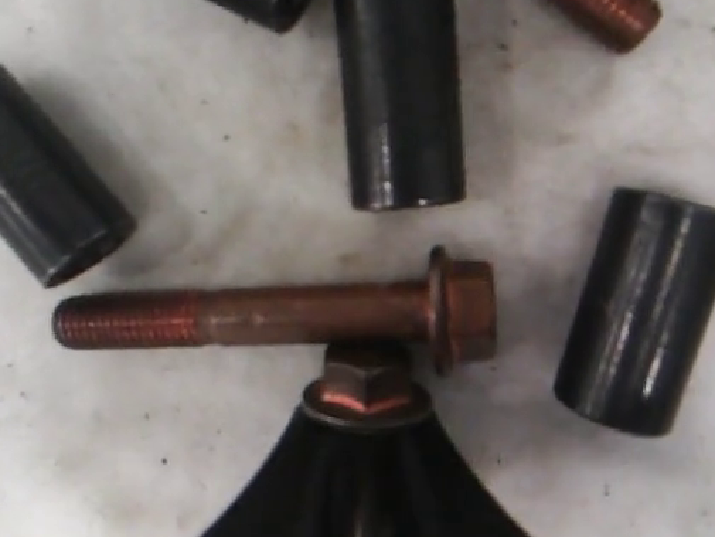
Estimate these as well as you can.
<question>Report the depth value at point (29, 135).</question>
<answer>around 104 mm</answer>
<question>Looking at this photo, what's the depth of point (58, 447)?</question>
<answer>around 130 mm</answer>
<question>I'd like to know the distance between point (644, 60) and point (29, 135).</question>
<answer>around 92 mm</answer>
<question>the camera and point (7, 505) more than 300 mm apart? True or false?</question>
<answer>false</answer>
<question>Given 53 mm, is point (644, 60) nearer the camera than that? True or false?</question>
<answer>false</answer>
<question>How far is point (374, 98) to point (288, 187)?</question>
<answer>around 25 mm</answer>
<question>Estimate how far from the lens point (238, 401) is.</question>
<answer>around 124 mm</answer>
